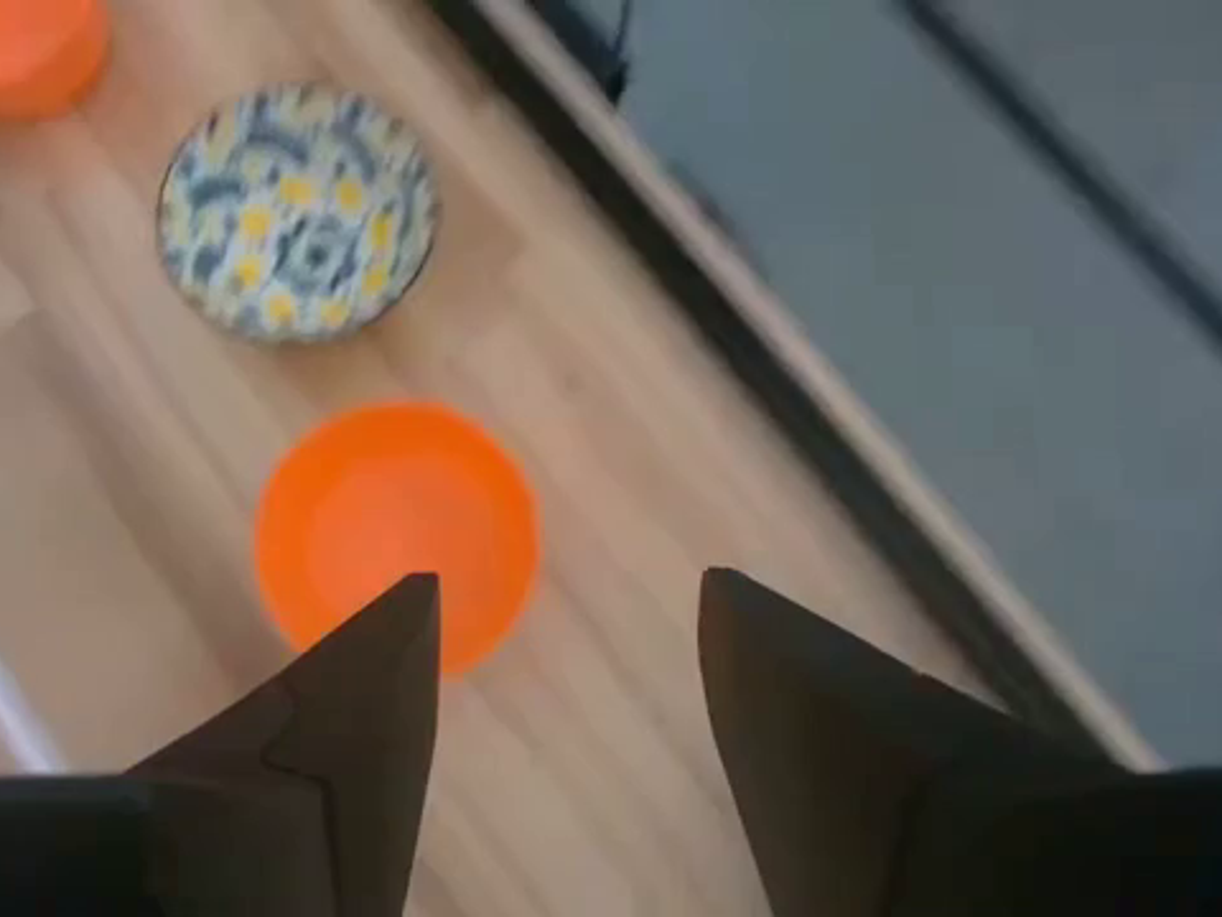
1. Moving sideways at a steady speed, the orange bowl at (398,497) would exit the picture quickest by heading which way, right or left?
Left.
2. To look directly at the orange bowl at (398,497), should a person facing the camera head-on turn right or left?
Right.
